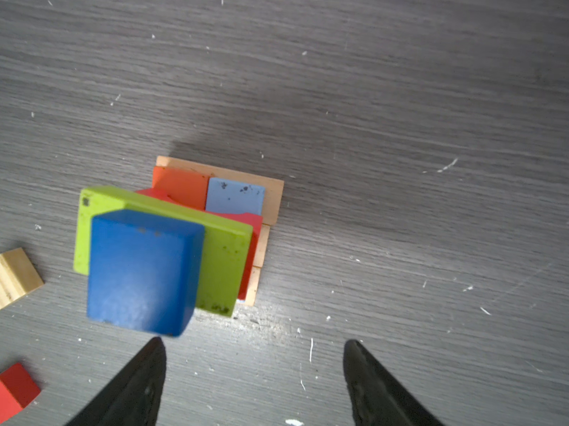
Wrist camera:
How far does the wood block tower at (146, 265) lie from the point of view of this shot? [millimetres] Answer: 64 millimetres
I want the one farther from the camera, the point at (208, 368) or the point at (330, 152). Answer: The point at (208, 368)
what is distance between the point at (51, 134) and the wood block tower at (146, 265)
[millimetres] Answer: 150 millimetres
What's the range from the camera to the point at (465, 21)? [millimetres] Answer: 134 millimetres
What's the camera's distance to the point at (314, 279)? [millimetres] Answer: 158 millimetres
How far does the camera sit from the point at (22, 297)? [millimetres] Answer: 151 millimetres
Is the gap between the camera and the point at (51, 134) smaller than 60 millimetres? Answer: No
